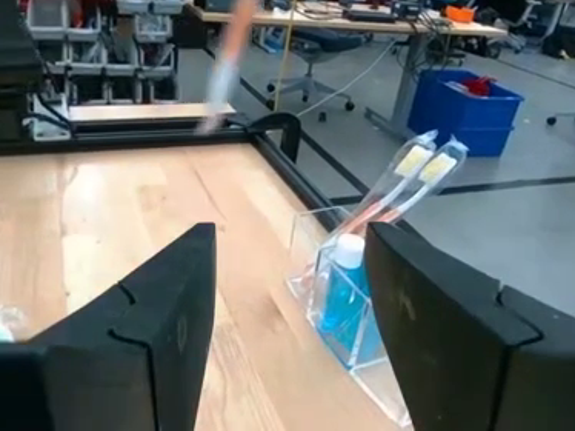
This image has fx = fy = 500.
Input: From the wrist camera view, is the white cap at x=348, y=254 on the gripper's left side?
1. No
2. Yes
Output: 1. No
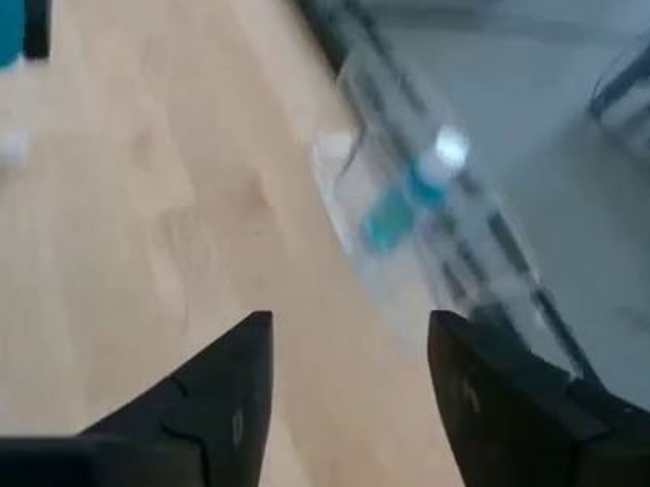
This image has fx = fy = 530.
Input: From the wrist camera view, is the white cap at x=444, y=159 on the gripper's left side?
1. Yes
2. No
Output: 2. No
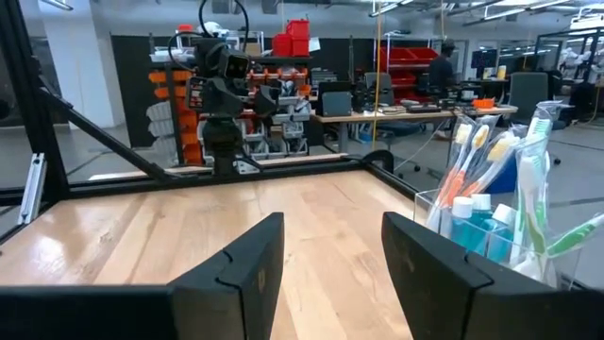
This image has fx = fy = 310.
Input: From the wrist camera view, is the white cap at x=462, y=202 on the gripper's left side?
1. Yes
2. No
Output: 2. No
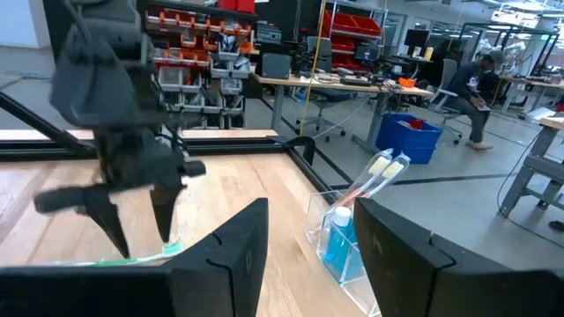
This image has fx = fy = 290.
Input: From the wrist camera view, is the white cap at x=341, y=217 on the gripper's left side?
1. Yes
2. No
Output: 2. No
